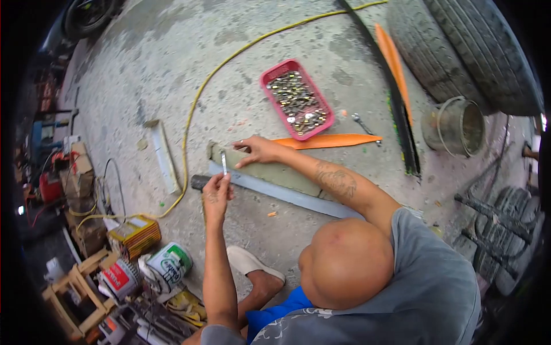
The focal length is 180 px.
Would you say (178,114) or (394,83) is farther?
(178,114)

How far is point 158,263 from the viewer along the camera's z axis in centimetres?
49.8

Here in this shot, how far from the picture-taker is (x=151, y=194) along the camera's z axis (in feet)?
2.109

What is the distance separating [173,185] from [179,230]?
22.9 centimetres

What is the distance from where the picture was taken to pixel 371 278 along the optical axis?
14.7 centimetres

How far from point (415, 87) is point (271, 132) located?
0.541m

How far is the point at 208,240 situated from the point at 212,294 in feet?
0.441

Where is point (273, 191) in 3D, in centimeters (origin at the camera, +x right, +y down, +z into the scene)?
(-3.1, 5.8, 52.0)

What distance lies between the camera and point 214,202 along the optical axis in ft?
1.324

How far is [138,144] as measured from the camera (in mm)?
605

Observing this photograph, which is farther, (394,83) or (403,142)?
(403,142)

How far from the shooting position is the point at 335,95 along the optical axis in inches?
19.30

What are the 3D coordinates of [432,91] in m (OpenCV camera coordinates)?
(0.510, -0.273, 0.392)

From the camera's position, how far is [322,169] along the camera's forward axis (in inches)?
14.59

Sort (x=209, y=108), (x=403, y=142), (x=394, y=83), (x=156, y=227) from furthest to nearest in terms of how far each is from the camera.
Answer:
(x=156, y=227) > (x=209, y=108) > (x=403, y=142) > (x=394, y=83)

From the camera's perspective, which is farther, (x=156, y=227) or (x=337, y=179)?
(x=156, y=227)

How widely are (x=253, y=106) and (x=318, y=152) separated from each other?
0.815 feet

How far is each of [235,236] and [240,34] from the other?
2.448 ft

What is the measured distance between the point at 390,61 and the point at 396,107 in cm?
17.3

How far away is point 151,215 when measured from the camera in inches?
25.95

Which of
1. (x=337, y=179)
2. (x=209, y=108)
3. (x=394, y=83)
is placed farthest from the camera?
(x=209, y=108)

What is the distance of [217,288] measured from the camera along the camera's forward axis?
319 mm

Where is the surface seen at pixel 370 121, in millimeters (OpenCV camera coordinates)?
(273, -160, 494)
